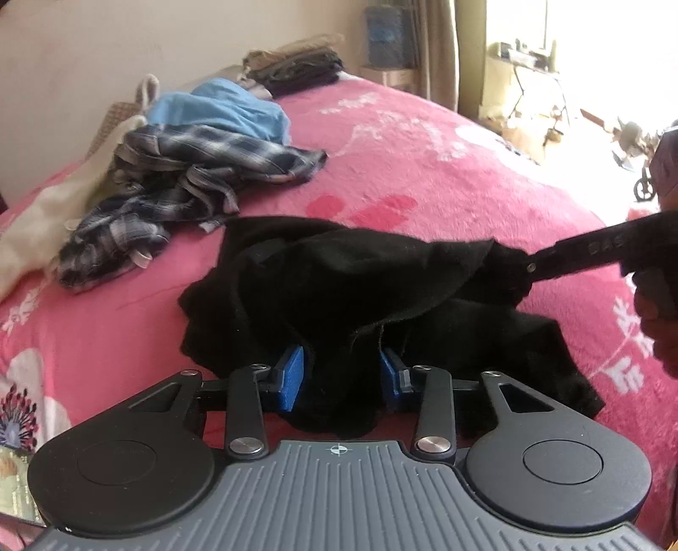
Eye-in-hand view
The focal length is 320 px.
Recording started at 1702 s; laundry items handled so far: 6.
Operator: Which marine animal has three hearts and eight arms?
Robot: An octopus
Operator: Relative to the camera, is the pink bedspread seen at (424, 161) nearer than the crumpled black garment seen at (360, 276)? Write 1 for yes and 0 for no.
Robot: 0
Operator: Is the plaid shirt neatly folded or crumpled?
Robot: Crumpled
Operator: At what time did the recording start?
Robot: The recording started at 1702 s.
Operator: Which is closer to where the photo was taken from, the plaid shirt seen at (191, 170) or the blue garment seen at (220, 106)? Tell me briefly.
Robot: Should be the plaid shirt.
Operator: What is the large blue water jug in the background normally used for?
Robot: Holding drinking water
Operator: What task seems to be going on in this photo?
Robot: Someone seems to be sorting or folding clothes on a bed using grippers.
